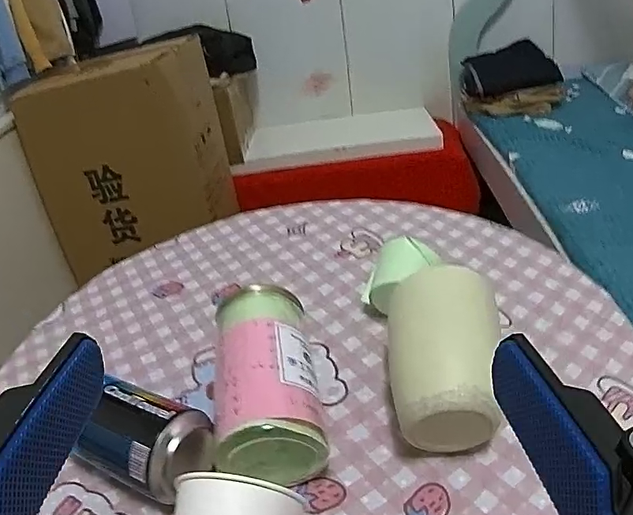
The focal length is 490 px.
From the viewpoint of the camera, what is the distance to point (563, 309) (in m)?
0.37

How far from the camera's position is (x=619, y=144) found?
1.18 m

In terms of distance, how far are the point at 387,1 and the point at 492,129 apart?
0.59 metres

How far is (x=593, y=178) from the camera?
106.1cm

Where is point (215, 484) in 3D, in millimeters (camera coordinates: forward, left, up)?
(221, 49, -114)

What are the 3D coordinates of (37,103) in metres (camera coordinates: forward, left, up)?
(0.978, 0.663, 0.350)

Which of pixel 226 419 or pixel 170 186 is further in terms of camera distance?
pixel 170 186

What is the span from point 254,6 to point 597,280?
1.38 metres

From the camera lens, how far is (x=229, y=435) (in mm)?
257

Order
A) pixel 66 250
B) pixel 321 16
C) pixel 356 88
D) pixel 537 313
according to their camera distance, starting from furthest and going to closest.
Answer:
pixel 356 88 > pixel 321 16 > pixel 66 250 > pixel 537 313

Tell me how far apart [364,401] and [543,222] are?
0.83m

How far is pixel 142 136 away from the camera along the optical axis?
103.5 cm

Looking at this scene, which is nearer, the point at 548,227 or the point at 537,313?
the point at 537,313

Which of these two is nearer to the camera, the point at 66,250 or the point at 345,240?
the point at 345,240

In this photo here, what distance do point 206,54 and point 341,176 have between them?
0.57 meters

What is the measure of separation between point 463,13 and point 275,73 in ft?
2.35

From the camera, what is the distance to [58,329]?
445mm

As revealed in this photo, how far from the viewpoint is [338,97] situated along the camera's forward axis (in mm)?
1709

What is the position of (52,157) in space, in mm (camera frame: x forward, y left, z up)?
(1067, 656, 235)

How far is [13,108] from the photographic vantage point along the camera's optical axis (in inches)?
38.82

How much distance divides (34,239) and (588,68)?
1.98 m

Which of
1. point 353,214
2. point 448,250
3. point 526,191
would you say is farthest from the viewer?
point 526,191

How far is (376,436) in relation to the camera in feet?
1.02
